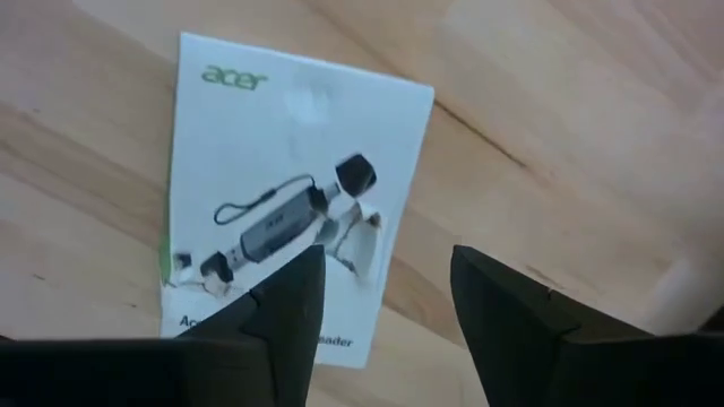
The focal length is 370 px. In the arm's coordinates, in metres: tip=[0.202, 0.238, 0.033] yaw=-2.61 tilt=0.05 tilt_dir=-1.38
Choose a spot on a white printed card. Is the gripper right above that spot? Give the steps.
White printed card: pixel (287, 185)
Where the gripper would land: (388, 227)
Gap right in the image ≈ -0.036 m
Gap up in the image ≈ 0.016 m
Image right, in the arm's axes = (cos(yaw), sin(yaw)) = (cos(-2.61), sin(-2.61)) = (-0.862, -0.507)
Image up, in the arm's axes = (-sin(yaw), cos(yaw)) = (0.507, -0.862)
Move = gap right · image right + gap up · image up = -0.036 · (-0.862, -0.507) + 0.016 · (0.507, -0.862) = (0.039, 0.004) m
Goal = tip + move = (0.202, 0.238) + (0.039, 0.004) = (0.241, 0.242) m
Length of the move = √(0.039² + 0.004²) = 0.039 m
Lined up (within 0.02 m)? 0.039 ≥ 0.02, so no
